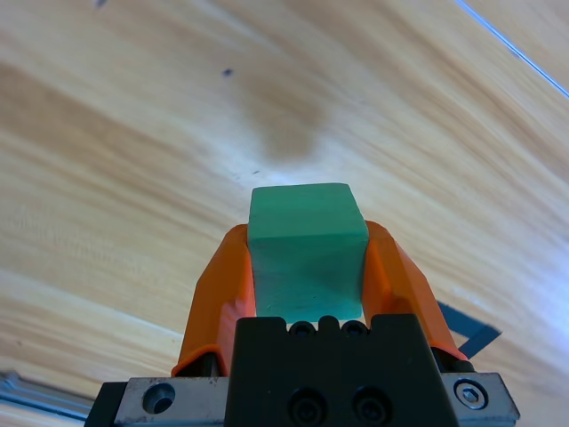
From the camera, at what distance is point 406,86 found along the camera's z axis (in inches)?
7.61

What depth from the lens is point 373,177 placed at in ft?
0.720

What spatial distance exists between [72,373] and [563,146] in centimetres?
40.5

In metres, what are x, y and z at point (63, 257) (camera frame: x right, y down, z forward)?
(-0.152, 0.028, 0.239)

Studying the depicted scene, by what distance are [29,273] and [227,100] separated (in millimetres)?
188

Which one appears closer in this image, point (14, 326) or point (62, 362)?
point (14, 326)

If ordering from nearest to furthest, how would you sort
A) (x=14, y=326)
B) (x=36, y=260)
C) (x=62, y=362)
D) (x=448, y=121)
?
1. (x=448, y=121)
2. (x=36, y=260)
3. (x=14, y=326)
4. (x=62, y=362)

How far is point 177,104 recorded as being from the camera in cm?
19.3

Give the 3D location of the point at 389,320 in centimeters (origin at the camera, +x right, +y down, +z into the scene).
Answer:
(2.4, 2.4, 7.9)

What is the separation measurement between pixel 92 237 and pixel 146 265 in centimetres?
4.0

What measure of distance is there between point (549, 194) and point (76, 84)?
297mm

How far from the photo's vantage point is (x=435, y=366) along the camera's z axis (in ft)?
0.227

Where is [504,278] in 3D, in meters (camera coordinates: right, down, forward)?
(0.169, 0.048, 0.265)

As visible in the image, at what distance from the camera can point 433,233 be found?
242 millimetres

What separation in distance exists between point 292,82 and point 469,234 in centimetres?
16.1

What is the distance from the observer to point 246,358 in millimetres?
71

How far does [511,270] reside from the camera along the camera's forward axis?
261mm

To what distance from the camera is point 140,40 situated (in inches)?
6.96

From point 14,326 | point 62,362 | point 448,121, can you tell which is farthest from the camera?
point 62,362

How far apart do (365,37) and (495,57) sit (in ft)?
0.239

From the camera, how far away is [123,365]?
0.295 m

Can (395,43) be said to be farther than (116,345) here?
No

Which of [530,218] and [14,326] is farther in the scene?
[14,326]
